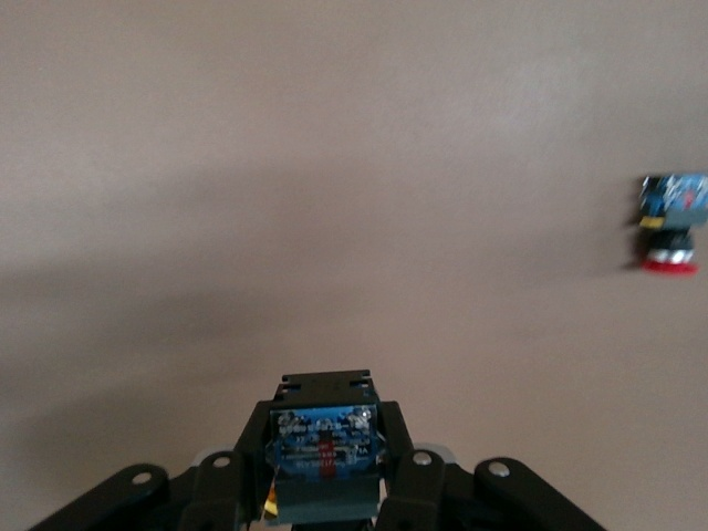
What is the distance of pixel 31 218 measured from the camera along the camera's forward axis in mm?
350

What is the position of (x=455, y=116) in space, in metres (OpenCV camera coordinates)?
(0.076, -0.116, 0.329)

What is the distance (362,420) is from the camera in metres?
0.130

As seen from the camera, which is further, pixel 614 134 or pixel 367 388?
pixel 614 134

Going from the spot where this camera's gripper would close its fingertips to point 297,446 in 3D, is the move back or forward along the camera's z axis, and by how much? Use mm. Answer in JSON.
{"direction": "back", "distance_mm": 36}

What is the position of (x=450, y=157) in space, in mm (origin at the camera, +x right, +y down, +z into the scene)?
(74, -86, 337)

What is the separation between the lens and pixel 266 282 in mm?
365

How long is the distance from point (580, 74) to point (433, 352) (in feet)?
0.822

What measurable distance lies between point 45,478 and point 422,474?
469 millimetres

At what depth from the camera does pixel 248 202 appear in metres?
0.347

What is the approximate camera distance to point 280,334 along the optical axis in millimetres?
378

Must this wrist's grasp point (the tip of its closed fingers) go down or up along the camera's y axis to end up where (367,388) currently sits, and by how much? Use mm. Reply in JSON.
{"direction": "up", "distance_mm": 19}

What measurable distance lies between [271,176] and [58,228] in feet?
0.607

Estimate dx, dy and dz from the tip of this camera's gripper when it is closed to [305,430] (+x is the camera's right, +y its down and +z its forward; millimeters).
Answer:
(-4, -11, -35)

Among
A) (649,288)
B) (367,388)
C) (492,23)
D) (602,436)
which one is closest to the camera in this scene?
(367,388)

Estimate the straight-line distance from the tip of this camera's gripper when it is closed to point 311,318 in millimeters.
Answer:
212

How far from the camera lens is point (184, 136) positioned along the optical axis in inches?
13.13

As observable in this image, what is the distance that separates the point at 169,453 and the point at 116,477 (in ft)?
1.141

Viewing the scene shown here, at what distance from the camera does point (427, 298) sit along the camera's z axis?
36.8 cm

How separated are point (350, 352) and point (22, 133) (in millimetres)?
318

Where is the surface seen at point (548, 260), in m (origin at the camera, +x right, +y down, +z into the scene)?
(0.161, -0.006, 0.358)

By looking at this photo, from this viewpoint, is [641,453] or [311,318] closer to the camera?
[311,318]

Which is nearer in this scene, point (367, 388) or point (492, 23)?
point (367, 388)

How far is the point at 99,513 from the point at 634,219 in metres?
0.393

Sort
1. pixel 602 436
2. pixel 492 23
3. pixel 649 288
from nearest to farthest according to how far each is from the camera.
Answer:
pixel 492 23, pixel 649 288, pixel 602 436

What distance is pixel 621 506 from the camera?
16.77 inches

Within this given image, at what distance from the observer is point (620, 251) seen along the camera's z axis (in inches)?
14.00
